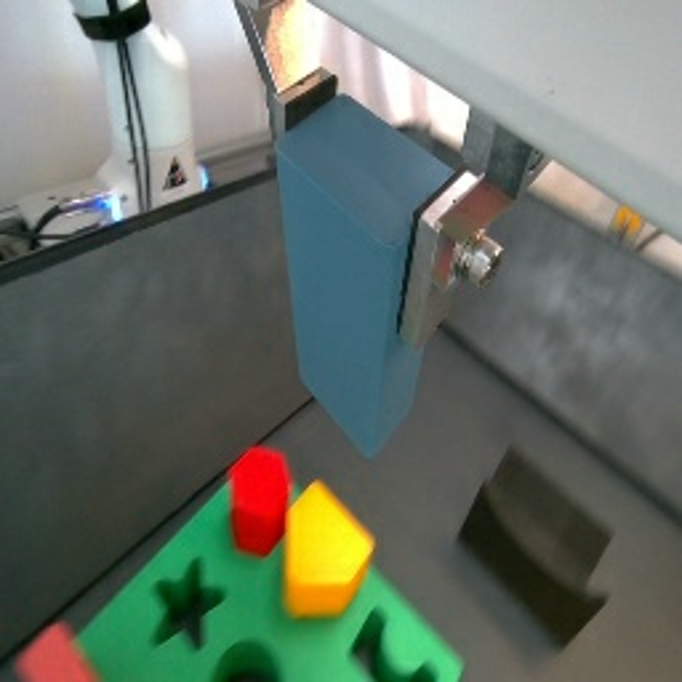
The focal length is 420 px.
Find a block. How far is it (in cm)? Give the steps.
Location: (262, 480)
Endpoints: (233, 502), (286, 502)
Span in the image = 286 − 233 = 53 px
Physical span ≈ 4.2 cm
Distance = focal length × physical span / span in the image = 420 × 4.2 / 53 = 33.3 cm
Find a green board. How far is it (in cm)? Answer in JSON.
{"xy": [246, 630], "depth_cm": 32.1}
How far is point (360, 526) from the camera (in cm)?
44.2
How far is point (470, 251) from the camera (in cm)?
10.6
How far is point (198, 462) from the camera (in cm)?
43.4
